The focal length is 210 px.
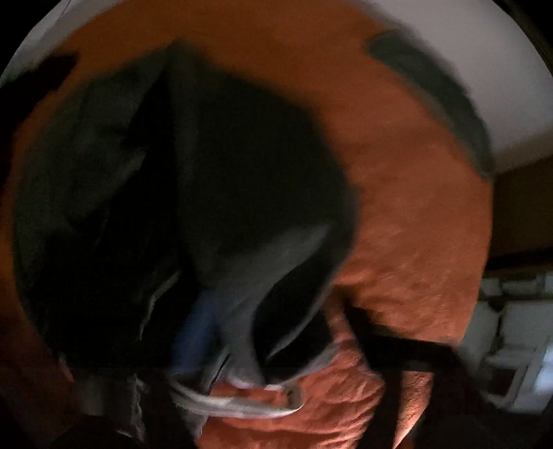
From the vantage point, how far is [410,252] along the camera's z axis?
291 millimetres

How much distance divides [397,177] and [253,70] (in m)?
0.290

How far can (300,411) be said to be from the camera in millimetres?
213

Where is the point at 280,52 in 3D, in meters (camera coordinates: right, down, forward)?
(0.009, -0.327, 0.283)

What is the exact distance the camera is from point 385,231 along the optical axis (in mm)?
281

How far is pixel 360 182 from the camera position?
0.280 meters

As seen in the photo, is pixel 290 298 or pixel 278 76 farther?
pixel 278 76

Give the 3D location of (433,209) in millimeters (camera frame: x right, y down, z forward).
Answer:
(299, -44, 321)

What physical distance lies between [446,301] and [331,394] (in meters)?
0.293

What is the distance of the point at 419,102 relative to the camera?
1.213 ft

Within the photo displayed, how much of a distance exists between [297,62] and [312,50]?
2.77 inches

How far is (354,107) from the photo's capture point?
11.91 inches

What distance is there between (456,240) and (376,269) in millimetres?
259

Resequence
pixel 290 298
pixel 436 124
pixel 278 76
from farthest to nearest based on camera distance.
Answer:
1. pixel 436 124
2. pixel 278 76
3. pixel 290 298

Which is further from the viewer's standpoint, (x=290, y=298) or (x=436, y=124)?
(x=436, y=124)

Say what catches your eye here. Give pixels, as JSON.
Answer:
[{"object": "strap", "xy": [235, 404]}]

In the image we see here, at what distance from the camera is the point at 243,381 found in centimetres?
18.0

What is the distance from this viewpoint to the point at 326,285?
0.200 meters
